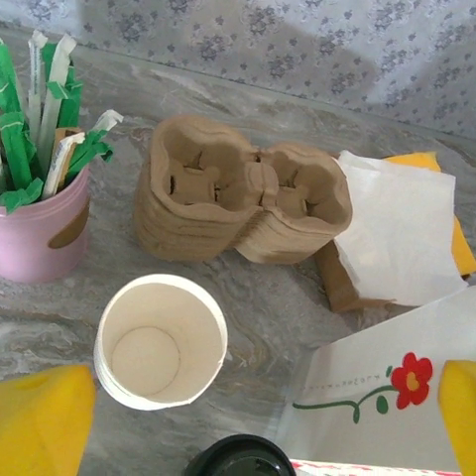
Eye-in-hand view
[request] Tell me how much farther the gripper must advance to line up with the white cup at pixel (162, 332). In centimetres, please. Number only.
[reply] 22.1
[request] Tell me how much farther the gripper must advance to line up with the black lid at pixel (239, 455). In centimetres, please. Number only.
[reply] 11.9
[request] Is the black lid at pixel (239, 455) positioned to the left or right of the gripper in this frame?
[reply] left
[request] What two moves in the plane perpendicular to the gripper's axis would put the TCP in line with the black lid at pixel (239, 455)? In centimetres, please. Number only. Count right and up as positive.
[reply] -1.7, -19.5
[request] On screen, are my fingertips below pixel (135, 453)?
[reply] no
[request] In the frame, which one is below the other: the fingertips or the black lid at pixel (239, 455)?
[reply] the black lid at pixel (239, 455)
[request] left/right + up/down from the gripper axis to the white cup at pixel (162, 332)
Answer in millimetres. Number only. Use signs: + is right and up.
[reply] -94, -165
